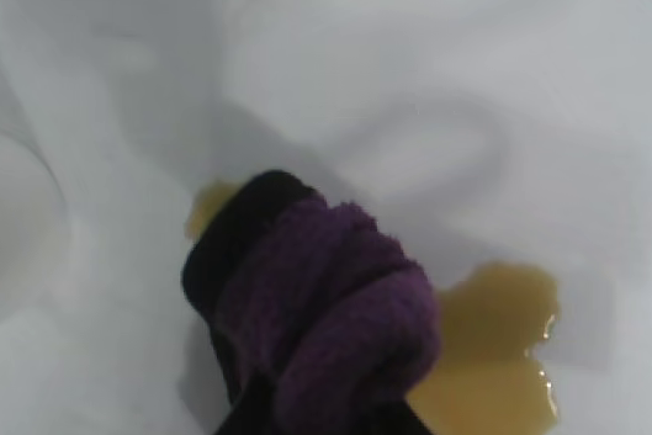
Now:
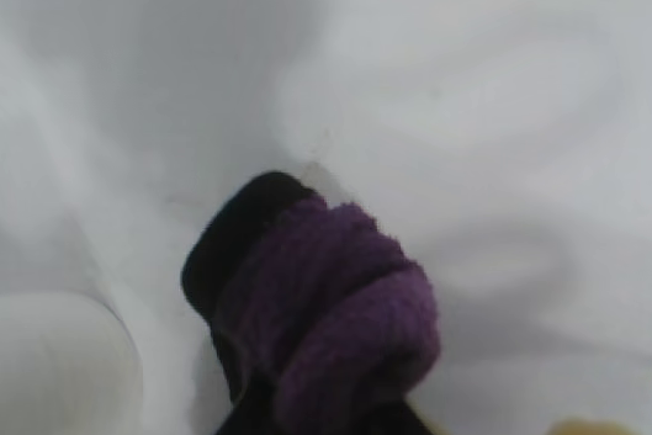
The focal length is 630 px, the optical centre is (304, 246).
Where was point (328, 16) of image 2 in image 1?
out of view
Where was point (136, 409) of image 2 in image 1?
[64, 259]
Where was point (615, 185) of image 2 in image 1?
[552, 42]
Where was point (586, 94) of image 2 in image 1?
out of view
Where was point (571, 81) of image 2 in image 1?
out of view
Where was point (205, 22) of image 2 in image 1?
out of view
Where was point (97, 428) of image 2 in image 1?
[24, 269]
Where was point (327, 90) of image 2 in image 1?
out of view
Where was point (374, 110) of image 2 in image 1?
out of view
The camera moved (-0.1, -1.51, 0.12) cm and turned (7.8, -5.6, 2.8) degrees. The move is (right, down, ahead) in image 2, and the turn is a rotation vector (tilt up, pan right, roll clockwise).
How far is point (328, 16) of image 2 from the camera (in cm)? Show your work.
In image 1: out of view, so can't triangulate
Depth by eye: about 15.7 cm
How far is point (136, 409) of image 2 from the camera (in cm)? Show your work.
In image 1: (64, 259)
Lens distortion: small
Without the rotation = (64, 259) rotated by (-7.8, 5.6, -2.8) degrees = (133, 354)
Parallax in y = 354 - 409 = -55 px
Pixels from centre = 354 - 246 = 108 px
Depth = (focal length * move down - pixels from centre * move ahead) / parallax = (630 * (-1.51) - 108 * 0.12) / (-55) = (-951.3 - 12.96) / (-55) = -964.26 / (-55) = 17.5 cm
